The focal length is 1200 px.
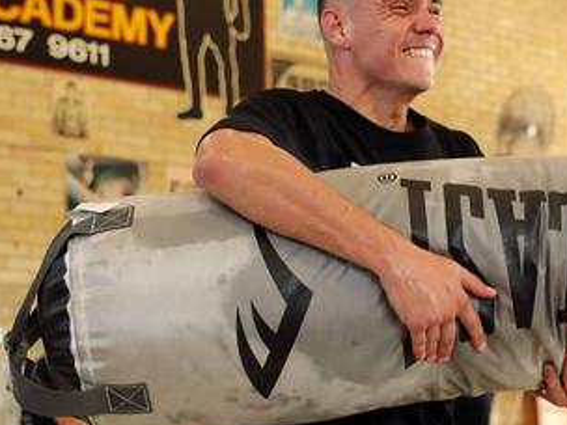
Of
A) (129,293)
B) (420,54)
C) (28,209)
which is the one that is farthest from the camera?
(28,209)

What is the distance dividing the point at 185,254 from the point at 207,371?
6.8 inches

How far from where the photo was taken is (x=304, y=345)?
1732 millimetres

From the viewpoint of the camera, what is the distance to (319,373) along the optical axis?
68.4 inches

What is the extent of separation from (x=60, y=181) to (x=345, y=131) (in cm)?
523

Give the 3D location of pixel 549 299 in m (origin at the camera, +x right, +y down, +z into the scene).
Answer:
(0.39, 0.13, 1.75)

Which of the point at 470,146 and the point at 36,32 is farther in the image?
the point at 36,32

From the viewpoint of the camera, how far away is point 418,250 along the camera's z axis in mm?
1698

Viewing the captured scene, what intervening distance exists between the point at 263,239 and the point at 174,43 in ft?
20.0

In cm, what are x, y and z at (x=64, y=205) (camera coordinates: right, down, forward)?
(-127, -4, 714)

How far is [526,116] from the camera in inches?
351

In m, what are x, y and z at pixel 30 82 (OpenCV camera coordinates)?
(-1.47, -0.76, 7.16)

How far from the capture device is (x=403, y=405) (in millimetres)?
1912

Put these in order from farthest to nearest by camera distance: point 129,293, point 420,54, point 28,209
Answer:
1. point 28,209
2. point 420,54
3. point 129,293

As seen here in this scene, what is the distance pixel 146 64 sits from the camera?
298 inches

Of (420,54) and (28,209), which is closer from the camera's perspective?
(420,54)

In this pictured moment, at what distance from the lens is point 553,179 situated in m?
1.79

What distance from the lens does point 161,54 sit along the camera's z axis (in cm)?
764

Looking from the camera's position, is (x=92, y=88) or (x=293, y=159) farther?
(x=92, y=88)

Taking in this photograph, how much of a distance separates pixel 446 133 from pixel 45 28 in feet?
17.6

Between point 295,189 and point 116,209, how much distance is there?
294mm

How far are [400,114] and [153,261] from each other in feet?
2.17

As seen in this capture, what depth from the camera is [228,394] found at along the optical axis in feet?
5.74
